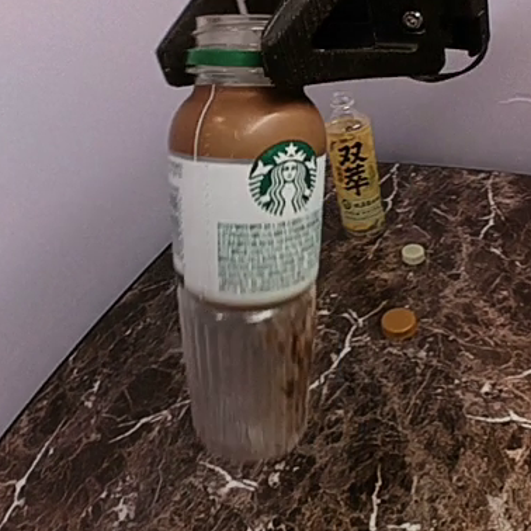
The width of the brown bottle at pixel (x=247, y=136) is 47 millimeters.
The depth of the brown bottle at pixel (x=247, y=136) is 128 millimeters.
